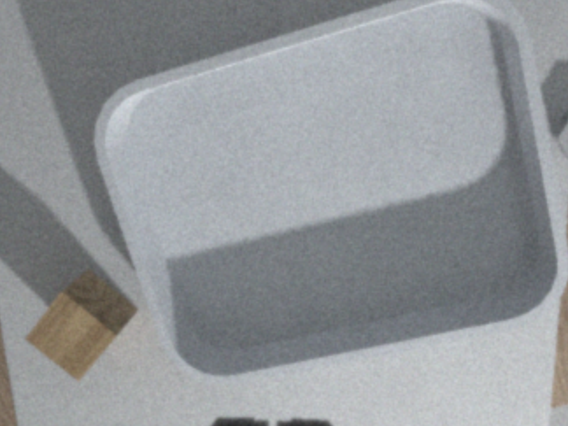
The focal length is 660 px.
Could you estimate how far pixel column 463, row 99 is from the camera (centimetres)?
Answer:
36.9
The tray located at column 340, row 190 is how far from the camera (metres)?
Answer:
0.388
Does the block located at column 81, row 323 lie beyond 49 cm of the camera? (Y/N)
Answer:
N
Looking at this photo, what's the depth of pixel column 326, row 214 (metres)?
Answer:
0.392
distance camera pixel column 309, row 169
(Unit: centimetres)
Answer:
38.7
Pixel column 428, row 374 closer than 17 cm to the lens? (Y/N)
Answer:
N
